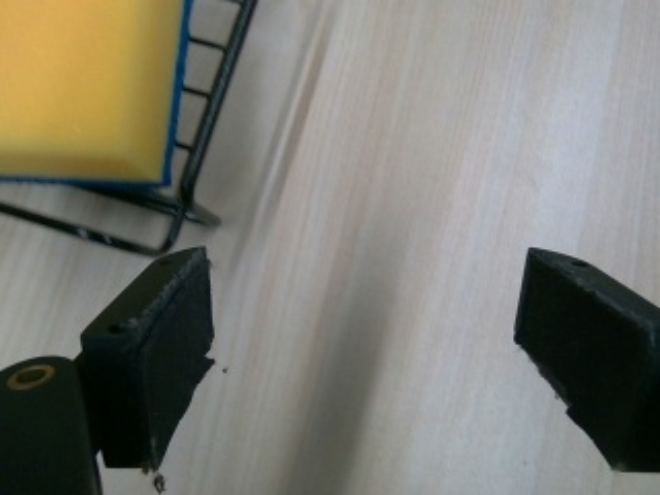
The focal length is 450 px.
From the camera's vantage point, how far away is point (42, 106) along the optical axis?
0.347 feet

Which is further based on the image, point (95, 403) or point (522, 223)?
point (522, 223)

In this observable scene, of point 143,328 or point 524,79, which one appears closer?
point 143,328

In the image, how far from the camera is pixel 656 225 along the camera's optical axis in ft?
0.562

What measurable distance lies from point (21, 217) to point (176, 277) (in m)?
0.129

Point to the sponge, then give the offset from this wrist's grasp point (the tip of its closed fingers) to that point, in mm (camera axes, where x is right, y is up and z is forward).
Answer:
(34,87), offset (-80, 46, -7)

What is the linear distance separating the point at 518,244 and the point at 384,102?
0.076m

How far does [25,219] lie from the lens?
0.563ft

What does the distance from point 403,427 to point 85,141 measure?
13.6 cm

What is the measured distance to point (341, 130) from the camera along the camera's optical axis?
17.7 cm

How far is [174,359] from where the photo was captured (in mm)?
77

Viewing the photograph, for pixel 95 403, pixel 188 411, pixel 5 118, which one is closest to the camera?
pixel 95 403

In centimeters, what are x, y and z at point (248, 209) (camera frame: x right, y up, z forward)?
(-3.1, 1.5, 17.2)

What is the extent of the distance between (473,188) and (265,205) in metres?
0.081

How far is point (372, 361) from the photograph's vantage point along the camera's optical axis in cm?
16.4

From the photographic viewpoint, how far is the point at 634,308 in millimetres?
72

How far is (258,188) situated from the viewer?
0.173m

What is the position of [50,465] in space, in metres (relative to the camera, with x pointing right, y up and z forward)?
(-0.031, -0.024, 0.049)
